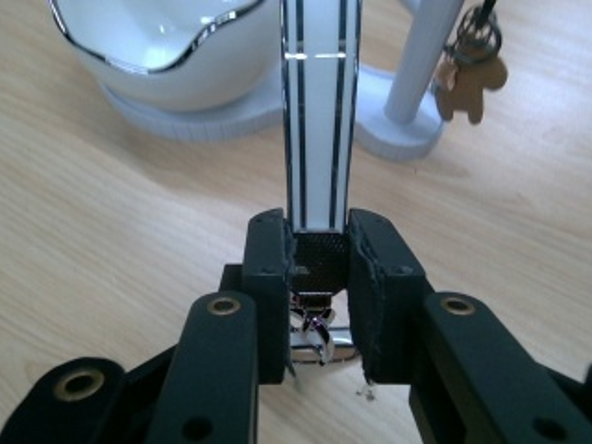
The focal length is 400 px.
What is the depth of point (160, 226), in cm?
23.2
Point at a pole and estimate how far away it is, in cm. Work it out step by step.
Position in the image: (424, 63)
Edge pixels: (403, 50), (436, 64)
Size in pixels = √((436 - 403)² + (64 - 50)²) = 36 px
True size ≈ 1.8 cm
Distance = focal length × true size / size in pixels = 400 × 1.8 / 36 = 20.0 cm
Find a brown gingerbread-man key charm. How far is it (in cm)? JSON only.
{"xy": [468, 78], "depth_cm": 20.7}
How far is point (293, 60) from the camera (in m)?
0.081
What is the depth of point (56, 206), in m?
0.237
